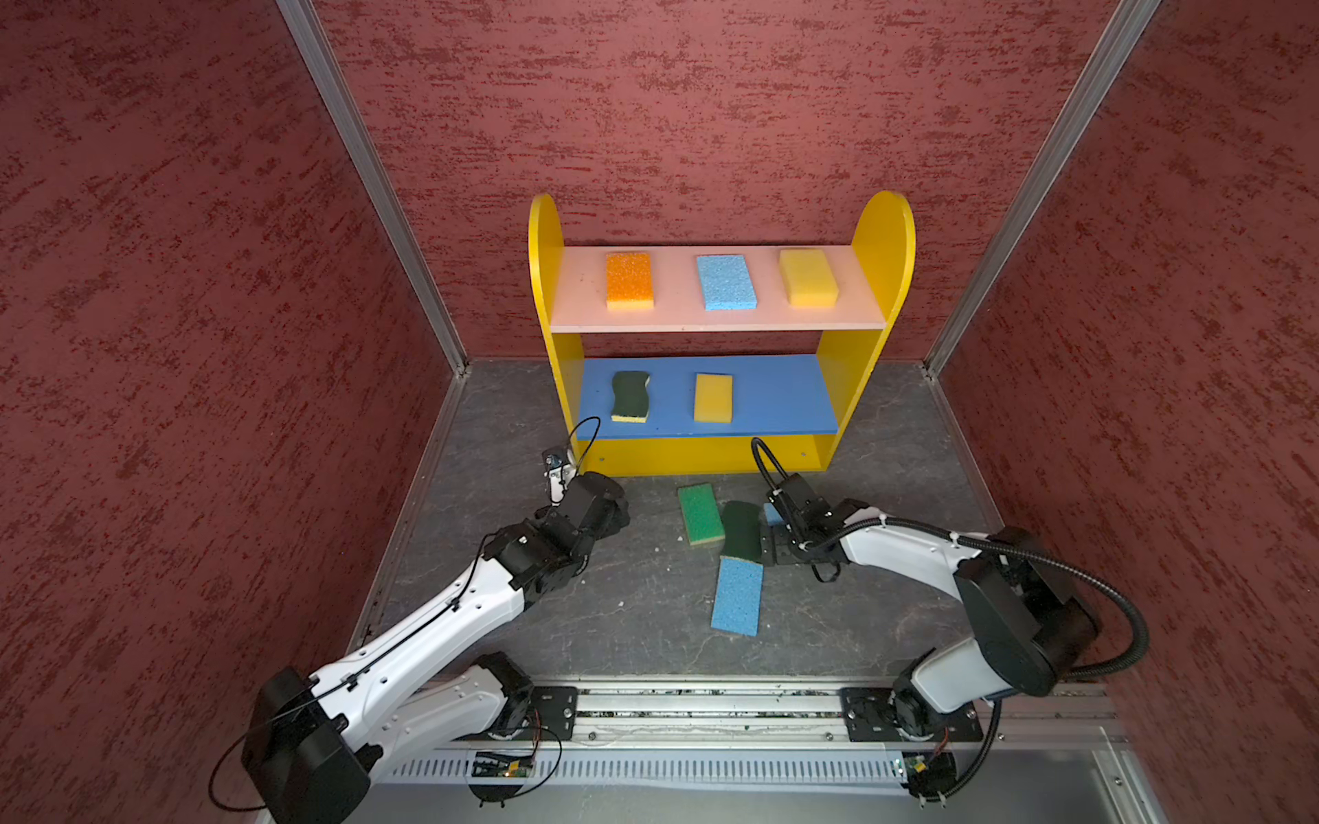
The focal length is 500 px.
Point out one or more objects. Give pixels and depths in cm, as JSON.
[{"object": "dark green wavy sponge", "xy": [741, 520], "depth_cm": 95.8}, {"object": "bright green yellow sponge", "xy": [704, 520], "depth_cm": 95.0}]
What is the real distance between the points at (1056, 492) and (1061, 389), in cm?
18.5
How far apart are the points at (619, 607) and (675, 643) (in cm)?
11.4
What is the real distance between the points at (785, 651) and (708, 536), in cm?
22.9
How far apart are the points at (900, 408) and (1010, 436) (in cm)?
22.2
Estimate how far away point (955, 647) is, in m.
0.577
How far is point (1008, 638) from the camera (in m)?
0.456
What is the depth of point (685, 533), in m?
0.950
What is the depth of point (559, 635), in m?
0.839
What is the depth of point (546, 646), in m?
0.830
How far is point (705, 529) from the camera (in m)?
0.939
